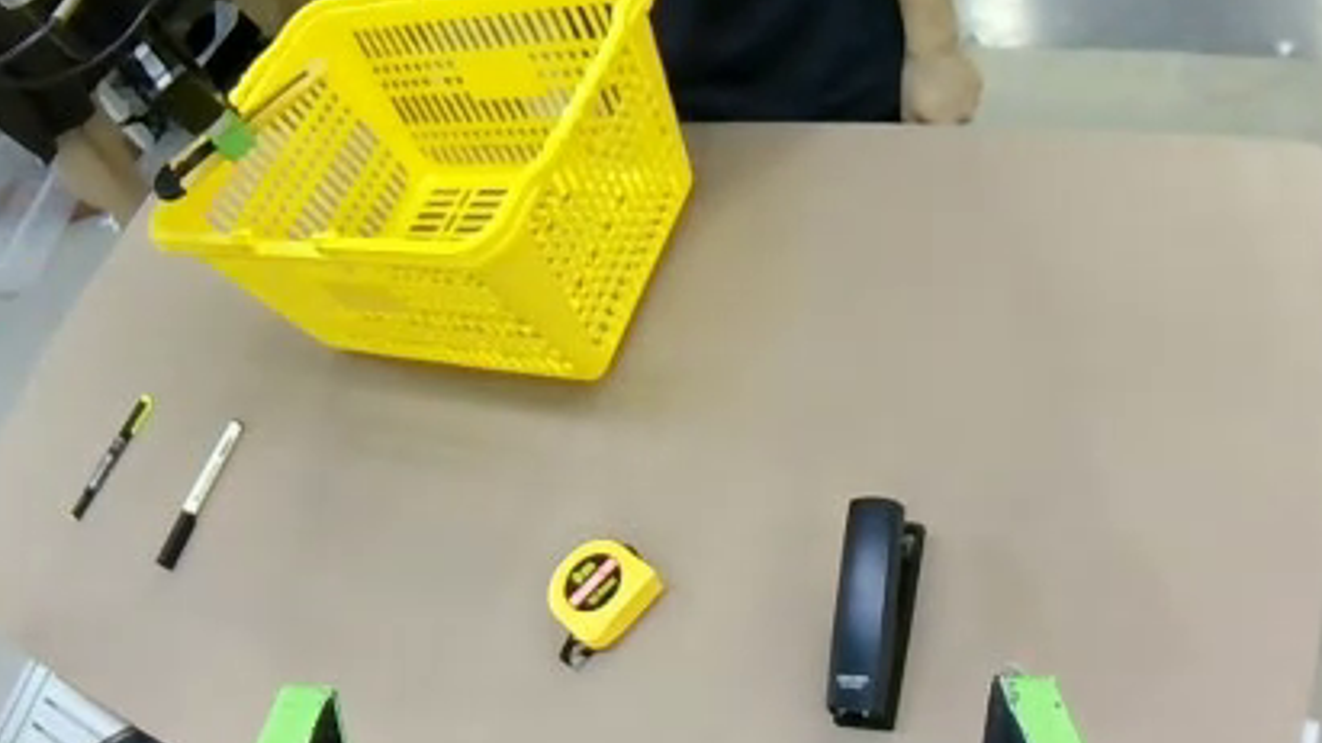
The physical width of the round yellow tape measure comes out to 5.9 cm.
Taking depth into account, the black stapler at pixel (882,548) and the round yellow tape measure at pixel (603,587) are 17.8 cm apart.
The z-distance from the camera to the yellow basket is 98.7 cm.
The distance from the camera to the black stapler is 58.6 cm.
